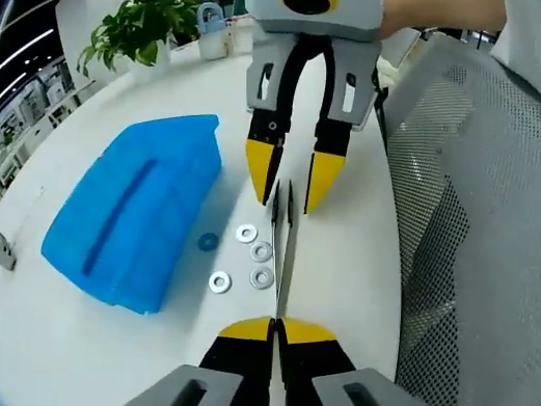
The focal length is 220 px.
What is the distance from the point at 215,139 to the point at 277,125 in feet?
0.234

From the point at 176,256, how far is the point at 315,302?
0.333ft

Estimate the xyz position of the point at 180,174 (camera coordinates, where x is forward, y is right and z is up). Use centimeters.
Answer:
(14.0, -6.2, 1.9)

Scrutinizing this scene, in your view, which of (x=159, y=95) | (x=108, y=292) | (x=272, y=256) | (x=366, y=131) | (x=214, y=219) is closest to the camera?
(x=108, y=292)

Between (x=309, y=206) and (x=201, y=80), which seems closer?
(x=309, y=206)

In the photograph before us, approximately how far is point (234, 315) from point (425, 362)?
0.132 metres

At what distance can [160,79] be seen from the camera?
0.514 m

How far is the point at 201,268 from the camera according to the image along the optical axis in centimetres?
14.6

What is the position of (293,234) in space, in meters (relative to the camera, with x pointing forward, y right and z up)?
(0.157, 0.017, -0.023)

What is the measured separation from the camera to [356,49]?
0.104 metres

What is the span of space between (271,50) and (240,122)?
0.154m

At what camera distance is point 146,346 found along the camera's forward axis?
4.29 inches

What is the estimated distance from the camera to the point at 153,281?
11.9 centimetres

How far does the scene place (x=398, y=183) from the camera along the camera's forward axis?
20.2cm

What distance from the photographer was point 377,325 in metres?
0.108

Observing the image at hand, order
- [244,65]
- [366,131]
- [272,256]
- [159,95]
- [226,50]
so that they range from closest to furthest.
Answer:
[272,256] → [366,131] → [159,95] → [244,65] → [226,50]

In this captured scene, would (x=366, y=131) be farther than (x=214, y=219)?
Yes

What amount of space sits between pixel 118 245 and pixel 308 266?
16.2cm

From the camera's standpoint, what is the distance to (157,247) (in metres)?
0.123

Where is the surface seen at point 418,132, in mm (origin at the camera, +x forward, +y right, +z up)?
(195, 165, 81)

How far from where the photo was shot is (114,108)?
428 mm

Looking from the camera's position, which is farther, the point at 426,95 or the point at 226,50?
the point at 226,50

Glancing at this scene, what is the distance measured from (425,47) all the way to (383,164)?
17.8 centimetres
